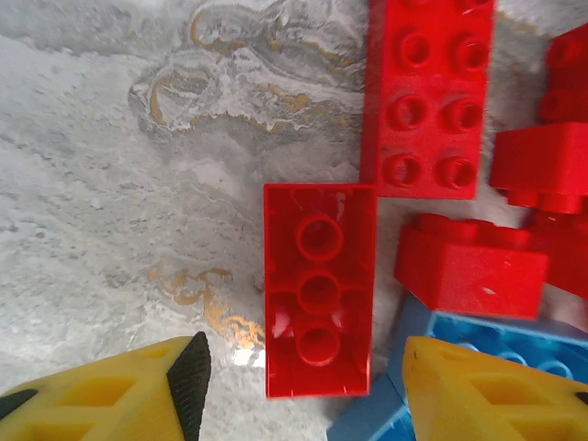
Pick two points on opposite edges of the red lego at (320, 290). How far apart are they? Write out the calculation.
True size ≈ 3.1 cm
Edge pixels: (265, 290), (372, 290)
Apparent size = 372 - 265 = 107 px
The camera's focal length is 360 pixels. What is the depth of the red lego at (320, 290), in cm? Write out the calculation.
Distance from the camera = focal length · true size / apparent size = 360 · 3.1 / 107 = 10.4 cm
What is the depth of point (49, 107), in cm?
11.1
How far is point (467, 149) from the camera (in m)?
0.10
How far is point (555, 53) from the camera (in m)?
0.12
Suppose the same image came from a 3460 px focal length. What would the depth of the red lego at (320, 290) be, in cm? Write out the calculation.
Distance from the camera = focal length · true size / apparent size = 3460 · 3.1 / 107 = 100.2 cm
